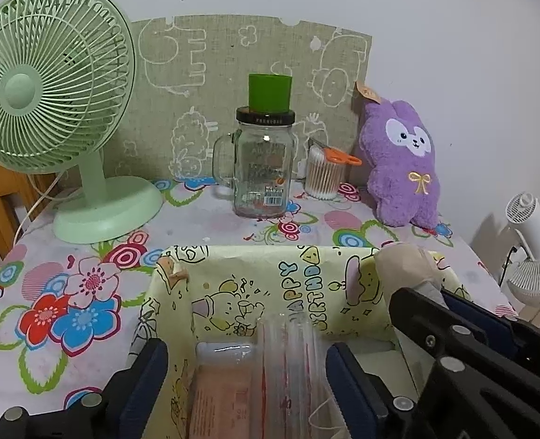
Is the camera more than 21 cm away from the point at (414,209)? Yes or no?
yes
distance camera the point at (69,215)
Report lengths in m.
0.328 m, roughly.
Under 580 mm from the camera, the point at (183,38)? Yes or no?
yes
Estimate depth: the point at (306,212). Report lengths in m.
That's 0.409 m.
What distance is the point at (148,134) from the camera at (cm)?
Maybe 43.7 cm.
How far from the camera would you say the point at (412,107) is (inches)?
Depth: 17.5 in.
